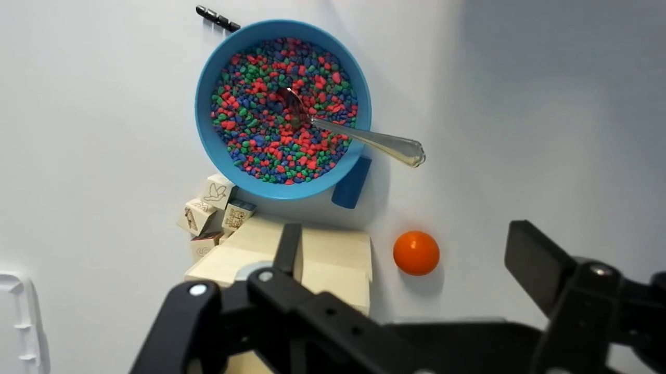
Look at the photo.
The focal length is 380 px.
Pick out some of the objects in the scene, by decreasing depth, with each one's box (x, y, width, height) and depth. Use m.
1. white plastic tray: [0, 270, 44, 104]; 0.533 m
2. wooden stamp block: [190, 232, 38, 31]; 0.461 m
3. wooden stamp block: [177, 199, 40, 36]; 0.455 m
4. wooden stamp block: [222, 199, 34, 32]; 0.453 m
5. wooden stamp block: [200, 174, 37, 36]; 0.450 m
6. orange ball: [393, 231, 47, 45]; 0.427 m
7. colorful gravel: [211, 38, 147, 146]; 0.408 m
8. blue bowl: [195, 20, 177, 179]; 0.383 m
9. metal spoon: [276, 88, 150, 80]; 0.329 m

